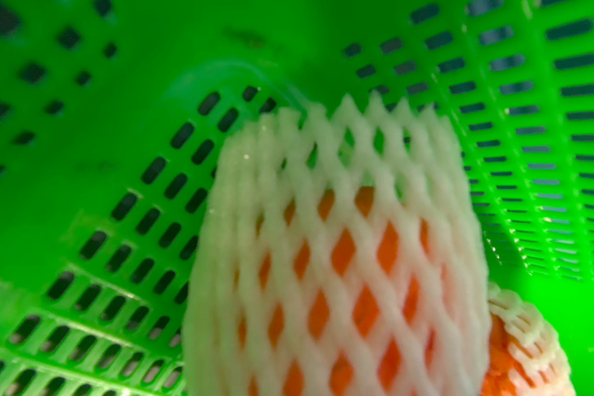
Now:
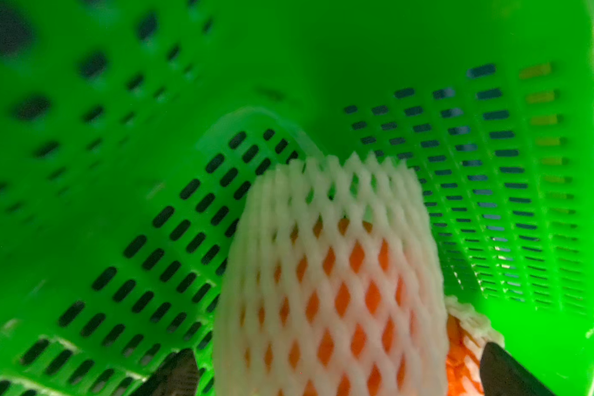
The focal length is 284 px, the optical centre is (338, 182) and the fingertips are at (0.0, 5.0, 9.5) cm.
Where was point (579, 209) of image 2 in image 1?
out of view
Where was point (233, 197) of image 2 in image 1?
[211, 176]
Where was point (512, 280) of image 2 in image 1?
[567, 256]
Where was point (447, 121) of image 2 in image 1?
[489, 50]
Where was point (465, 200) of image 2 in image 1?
[510, 162]
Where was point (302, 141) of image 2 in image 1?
[294, 99]
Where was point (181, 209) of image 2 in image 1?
[146, 196]
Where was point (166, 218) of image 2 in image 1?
[127, 209]
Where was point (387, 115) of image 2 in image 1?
[402, 51]
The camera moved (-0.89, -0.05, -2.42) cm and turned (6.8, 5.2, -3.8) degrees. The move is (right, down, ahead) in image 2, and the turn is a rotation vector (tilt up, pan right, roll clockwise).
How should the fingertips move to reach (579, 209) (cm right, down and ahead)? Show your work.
Same point in image 1: out of view, so can't triangulate
Depth by eye ~ 9.3 cm
Right of the camera = (x - centre x) * depth / focal length = (579 - 338) * 9.3 / 284 = 7.9 cm
Down from the camera = (y - centre y) * depth / focal length = (209 - 182) * 9.3 / 284 = 0.9 cm
Offset = (right, down, depth) - fingertips = (7.9, 0.9, 9.3) - (0.0, 5.0, 9.5) = (7.9, -4.1, -0.2) cm
Between the fingers? no
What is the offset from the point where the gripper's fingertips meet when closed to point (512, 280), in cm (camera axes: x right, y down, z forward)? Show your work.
Same point in image 1: (567, 256)
Lens distortion: small, but non-square pixels can throw off triangulation
Depth by eye ~ 14.0 cm
Right of the camera ~ 8.6 cm
Down from the camera ~ 4.5 cm
Offset = (right, down, depth) - fingertips = (8.6, 4.5, 14.0) - (0.0, 5.0, 9.5) = (8.6, -0.5, 4.5) cm
Between the fingers? no
